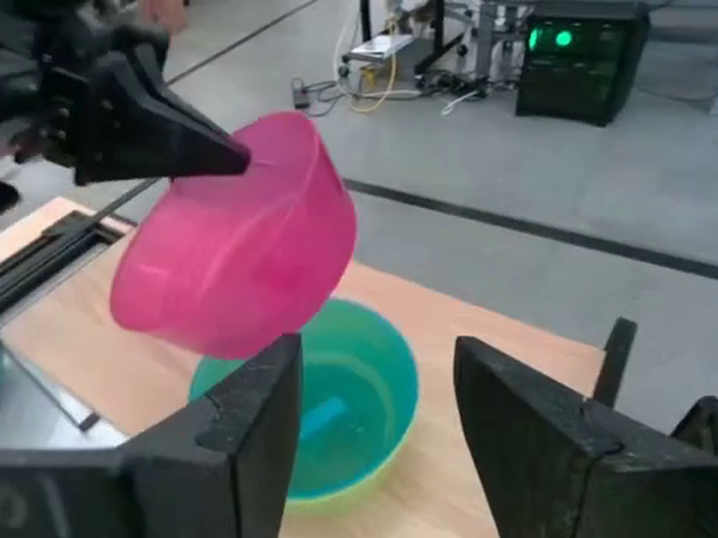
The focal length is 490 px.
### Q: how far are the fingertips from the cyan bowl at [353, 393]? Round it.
19 cm

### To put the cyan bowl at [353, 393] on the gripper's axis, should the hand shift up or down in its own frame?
down

